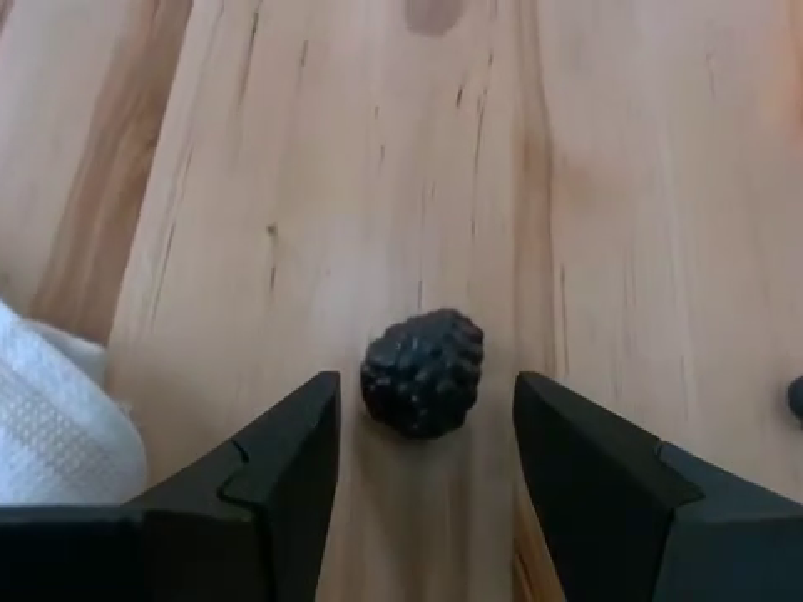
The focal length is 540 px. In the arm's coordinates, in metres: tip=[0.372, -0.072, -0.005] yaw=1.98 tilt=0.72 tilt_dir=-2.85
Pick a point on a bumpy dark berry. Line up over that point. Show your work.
Bumpy dark berry: pixel (424, 373)
Going straight down, the gripper lands at: (438, 400)
Offset right in the picture ≈ -0.004 m
Offset up in the picture ≈ 0.004 m
Picture right, in the arm's axes = (cos(yaw), sin(yaw)) = (cos(1.98), sin(1.98)) = (-0.398, 0.917)
Picture up, in the arm's axes = (-sin(yaw), cos(yaw)) = (-0.917, -0.398)
Move = offset right × picture right + offset up × picture up = -0.004 × (-0.398, 0.917) + 0.004 × (-0.917, -0.398) = (-0.002, -0.005) m
Goal = tip + move = (0.372, -0.072) + (-0.002, -0.005) = (0.370, -0.077) m
Distance to move = √((-0.002)² + (-0.005)²) = 0.005 m
Lined up before moving (within 0.02 m)? 0.005 < 0.02, so yes
